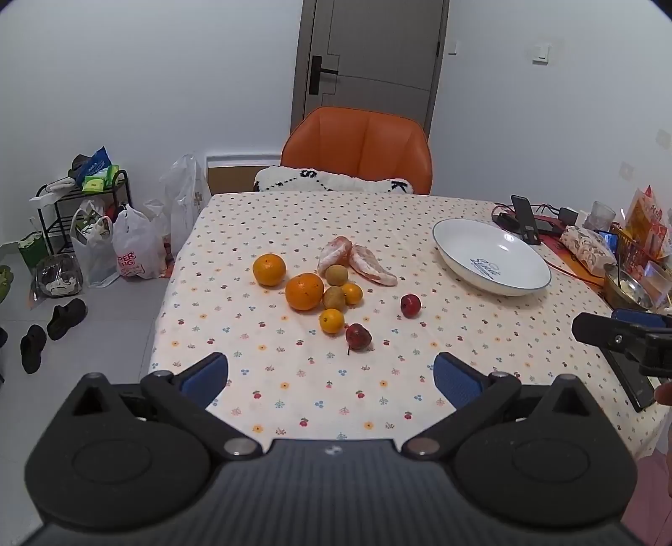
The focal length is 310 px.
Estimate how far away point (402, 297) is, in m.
0.360
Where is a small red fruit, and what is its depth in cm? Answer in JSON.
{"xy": [411, 305], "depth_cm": 34.9}
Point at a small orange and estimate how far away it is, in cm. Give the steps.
Location: (304, 290)
Endpoints: (285, 291), (323, 291)
Size in the image = 323 - 285 = 38 px
Physical size ~ 4.1 cm
Distance from the camera = focal length * physical size / size in the image = 310 * 4.1 / 38 = 33.4 cm
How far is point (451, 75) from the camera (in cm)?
148.9
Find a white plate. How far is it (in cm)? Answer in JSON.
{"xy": [493, 260], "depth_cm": 48.4}
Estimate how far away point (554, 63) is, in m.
0.797
